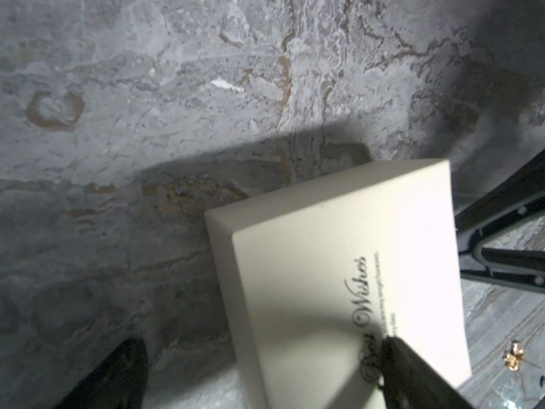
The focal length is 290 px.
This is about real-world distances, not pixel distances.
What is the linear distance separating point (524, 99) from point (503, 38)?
0.033 meters

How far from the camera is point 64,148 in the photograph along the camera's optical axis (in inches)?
3.07

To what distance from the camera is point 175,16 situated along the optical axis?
8.5cm

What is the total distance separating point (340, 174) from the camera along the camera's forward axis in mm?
110

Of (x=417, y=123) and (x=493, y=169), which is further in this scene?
(x=493, y=169)

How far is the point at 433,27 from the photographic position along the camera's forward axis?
0.412 feet

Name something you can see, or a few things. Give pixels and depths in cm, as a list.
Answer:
- earring (514,354): 18.1 cm
- jewelry box (340,233): 7.6 cm
- table (74,77): 7.7 cm

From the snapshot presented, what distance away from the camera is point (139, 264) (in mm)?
89

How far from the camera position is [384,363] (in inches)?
3.44

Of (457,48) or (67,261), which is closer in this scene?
(67,261)

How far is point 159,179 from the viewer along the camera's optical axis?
0.089 m

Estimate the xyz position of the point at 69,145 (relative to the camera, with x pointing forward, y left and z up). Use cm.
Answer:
(7.8, 5.6, 1.5)

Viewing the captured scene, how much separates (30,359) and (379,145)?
5.26 inches

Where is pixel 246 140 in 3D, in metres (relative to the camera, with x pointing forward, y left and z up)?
(0.098, 0.009, 0.020)

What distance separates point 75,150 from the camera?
0.079 m

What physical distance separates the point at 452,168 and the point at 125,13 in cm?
14.4

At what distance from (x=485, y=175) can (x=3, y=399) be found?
0.666ft

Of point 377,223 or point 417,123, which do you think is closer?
point 377,223
